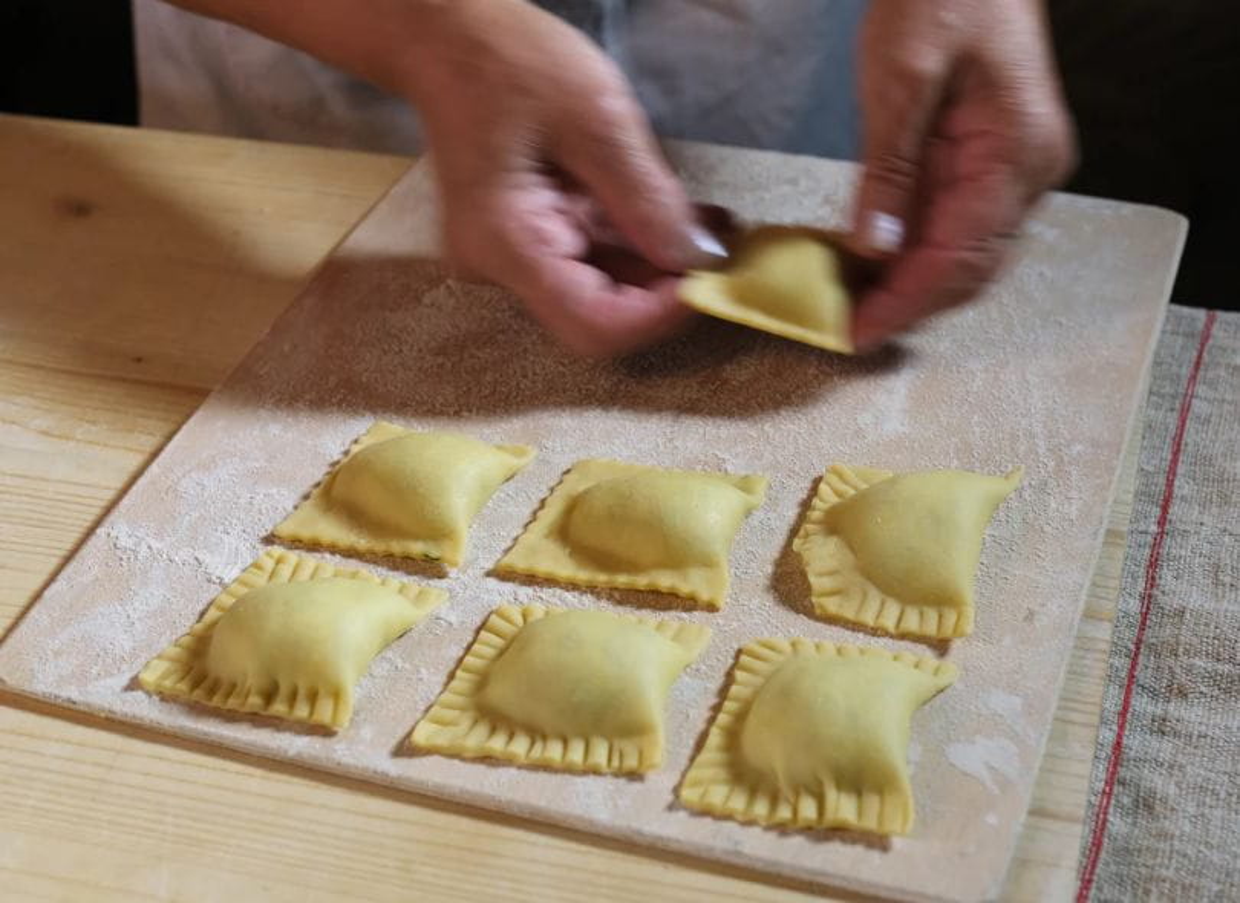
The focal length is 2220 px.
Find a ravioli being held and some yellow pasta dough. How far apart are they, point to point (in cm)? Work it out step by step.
Ravioli being held: pixel (779, 286), depth ≈ 68.7 cm
Yellow pasta dough: pixel (288, 638), depth ≈ 59.7 cm
Gap across the image ≈ 17.2 cm
Depth gap = 68.7 − 59.7 = 9.0 cm
Total distance = √(gap across the image² + depth gap²) = √(17.2² + 9.0²) = 19.4 cm
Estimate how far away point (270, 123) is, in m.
0.838
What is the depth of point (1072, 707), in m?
0.589
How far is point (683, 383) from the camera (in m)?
0.699
